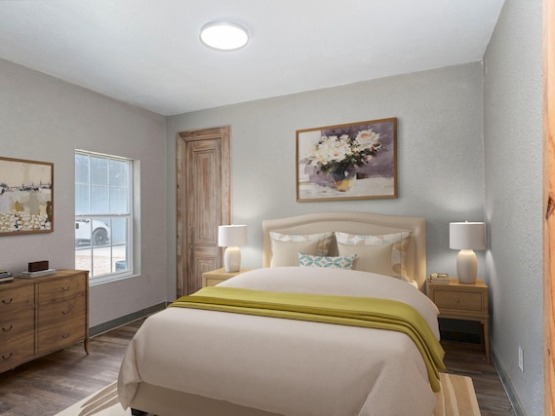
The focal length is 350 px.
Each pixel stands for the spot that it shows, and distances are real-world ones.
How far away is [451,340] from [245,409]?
245 centimetres

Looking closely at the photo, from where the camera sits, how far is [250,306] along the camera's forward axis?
7.72 ft

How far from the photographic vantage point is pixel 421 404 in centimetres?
167

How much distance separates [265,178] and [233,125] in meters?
0.84

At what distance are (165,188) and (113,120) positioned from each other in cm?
115

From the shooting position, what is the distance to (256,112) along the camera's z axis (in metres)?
4.41

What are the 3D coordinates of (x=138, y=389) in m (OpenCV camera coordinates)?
(-0.89, 1.16, 2.27)

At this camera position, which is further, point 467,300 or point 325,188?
point 325,188

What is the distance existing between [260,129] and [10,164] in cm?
255

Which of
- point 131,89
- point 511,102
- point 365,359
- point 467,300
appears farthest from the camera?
point 131,89

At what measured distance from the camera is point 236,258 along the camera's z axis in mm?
4069

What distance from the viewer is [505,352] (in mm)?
2568

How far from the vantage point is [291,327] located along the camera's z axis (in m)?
2.01

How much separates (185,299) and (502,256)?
2371 millimetres

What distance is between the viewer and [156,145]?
483 cm

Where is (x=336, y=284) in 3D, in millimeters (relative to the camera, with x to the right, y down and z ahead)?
(432, 567, 2592)

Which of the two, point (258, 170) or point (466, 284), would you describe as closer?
point (466, 284)

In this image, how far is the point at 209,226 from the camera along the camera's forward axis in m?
4.72

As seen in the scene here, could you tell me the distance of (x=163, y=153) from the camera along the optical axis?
4.95 metres

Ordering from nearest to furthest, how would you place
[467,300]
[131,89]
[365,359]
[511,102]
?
[365,359]
[511,102]
[467,300]
[131,89]

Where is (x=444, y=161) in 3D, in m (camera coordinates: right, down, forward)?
(1.67, -0.47, 3.50)

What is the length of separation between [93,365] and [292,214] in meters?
2.46

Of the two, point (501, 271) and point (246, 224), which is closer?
point (501, 271)
